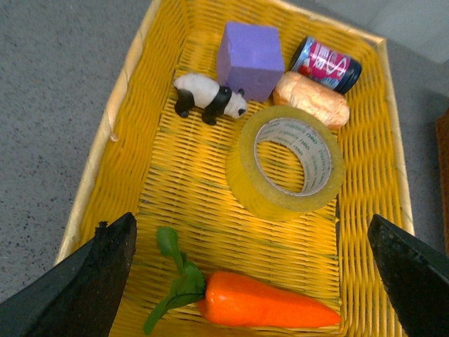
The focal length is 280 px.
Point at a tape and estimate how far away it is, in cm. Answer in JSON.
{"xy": [289, 126], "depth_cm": 29.1}
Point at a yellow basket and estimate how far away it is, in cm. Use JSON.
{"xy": [155, 166], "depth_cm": 27.5}
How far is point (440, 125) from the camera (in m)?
0.411
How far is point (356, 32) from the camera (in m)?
0.359
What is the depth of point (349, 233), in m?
0.299
